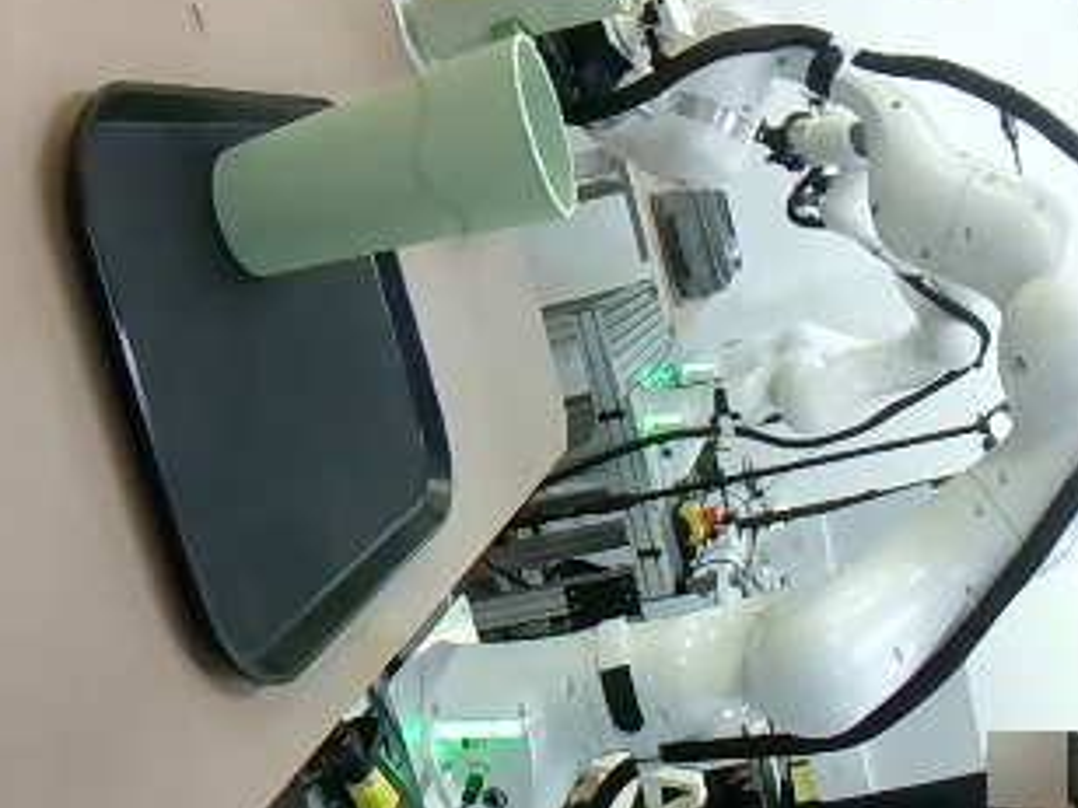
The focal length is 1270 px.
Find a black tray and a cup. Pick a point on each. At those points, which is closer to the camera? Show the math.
Black tray: pixel (285, 410), depth ≈ 61.9 cm
Cup: pixel (456, 148), depth ≈ 51.9 cm
Comparison: 51.9 < 61.9
Answer: cup
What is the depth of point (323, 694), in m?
0.598
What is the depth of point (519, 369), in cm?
110.1
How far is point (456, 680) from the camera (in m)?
1.027
